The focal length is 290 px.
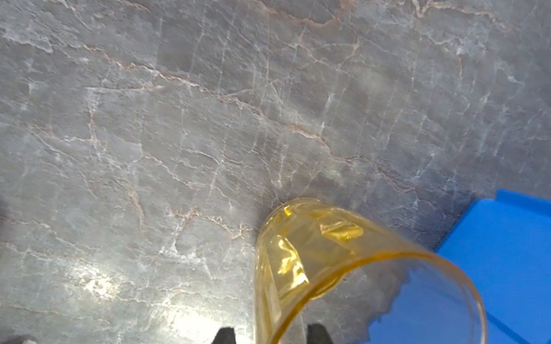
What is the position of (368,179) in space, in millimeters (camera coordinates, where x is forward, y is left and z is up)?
(186, -59, -5)

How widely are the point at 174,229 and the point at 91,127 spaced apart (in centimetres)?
6.7

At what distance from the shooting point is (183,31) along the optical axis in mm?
147

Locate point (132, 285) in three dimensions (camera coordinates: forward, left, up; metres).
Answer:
(0.167, 0.085, -0.063)

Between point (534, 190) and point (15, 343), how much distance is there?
1.155 ft

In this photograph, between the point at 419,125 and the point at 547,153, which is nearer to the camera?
the point at 419,125

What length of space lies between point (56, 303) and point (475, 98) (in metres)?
0.280

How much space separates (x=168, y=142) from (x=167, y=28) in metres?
0.054

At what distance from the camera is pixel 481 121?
19.5cm

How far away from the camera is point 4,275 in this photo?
5.95 inches

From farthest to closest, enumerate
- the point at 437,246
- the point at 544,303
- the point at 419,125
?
the point at 437,246, the point at 419,125, the point at 544,303

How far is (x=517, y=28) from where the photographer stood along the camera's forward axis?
18.8 cm

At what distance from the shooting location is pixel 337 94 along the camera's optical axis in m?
0.171

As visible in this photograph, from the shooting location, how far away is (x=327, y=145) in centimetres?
17.6

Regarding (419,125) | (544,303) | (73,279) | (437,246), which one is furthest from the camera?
(437,246)

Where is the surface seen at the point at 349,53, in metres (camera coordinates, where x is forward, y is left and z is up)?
(0.168, -0.042, 0.063)

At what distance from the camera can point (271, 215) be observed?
177 mm

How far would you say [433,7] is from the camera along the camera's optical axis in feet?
0.568

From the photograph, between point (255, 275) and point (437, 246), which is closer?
point (255, 275)

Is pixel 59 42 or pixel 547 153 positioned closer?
pixel 59 42

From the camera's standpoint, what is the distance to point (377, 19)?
6.60 inches

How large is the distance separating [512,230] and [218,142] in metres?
0.175

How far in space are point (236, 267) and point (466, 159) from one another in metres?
0.166
